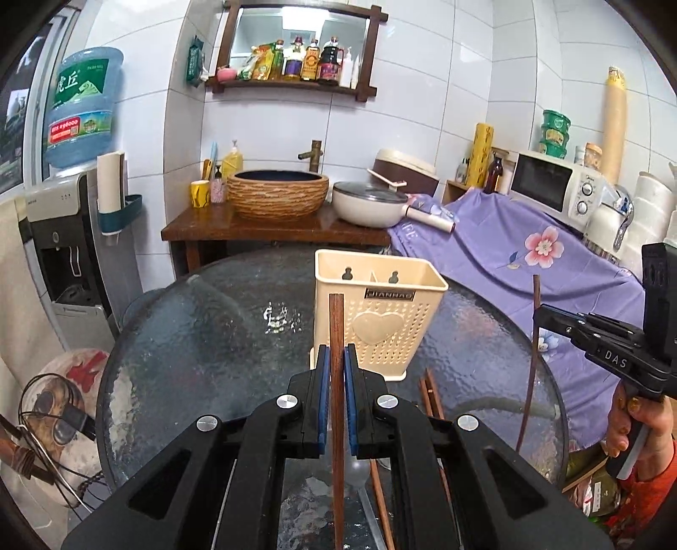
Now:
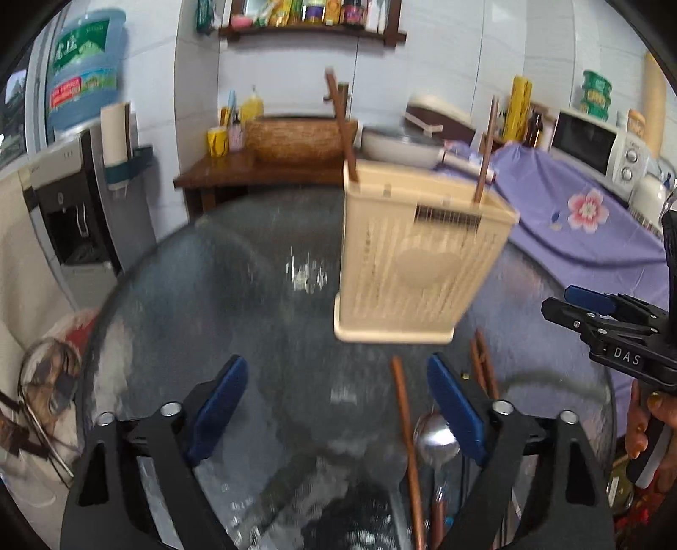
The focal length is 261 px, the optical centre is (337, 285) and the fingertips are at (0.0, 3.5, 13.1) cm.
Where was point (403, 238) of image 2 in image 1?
[357, 307]
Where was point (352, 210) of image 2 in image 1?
[319, 289]
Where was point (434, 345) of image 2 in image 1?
[390, 383]
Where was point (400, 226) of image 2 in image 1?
[355, 299]
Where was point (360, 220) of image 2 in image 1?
[325, 297]
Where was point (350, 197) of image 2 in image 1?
[317, 281]
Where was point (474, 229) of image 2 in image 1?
[412, 299]
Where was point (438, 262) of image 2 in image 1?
[386, 323]
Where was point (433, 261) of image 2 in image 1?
[381, 322]
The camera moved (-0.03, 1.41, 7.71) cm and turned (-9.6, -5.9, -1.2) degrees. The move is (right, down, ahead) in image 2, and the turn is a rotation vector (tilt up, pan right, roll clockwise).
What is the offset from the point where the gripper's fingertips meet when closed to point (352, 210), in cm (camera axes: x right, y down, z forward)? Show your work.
In image 1: (319, 289)
Lens distortion: too large to triangulate
Estimated depth ≈ 16.9 cm
Right of the camera = (x − centre x) × depth / focal length = (352 − 337) × 16.9 / 261 = 1.0 cm
Down from the camera = (y − centre y) × depth / focal length = (210 − 285) × 16.9 / 261 = -4.9 cm
Offset = (right, down, depth) − fingertips = (1.0, -4.9, 16.9) − (0.0, 3.5, 13.1) = (1.0, -8.4, 3.8) cm
Would closing now pinch that exact spot? no
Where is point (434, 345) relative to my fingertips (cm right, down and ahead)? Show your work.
In image 1: (390, 383)
Lens distortion: too large to triangulate
Estimated depth ≈ 26.4 cm
Right of the camera ≈ 10.5 cm
Down from the camera ≈ 6.6 cm
Offset = (right, down, depth) − fingertips = (10.5, 6.6, 26.4) − (0.0, 3.5, 13.1) = (10.5, 3.1, 13.3) cm
Would closing now pinch that exact spot? no
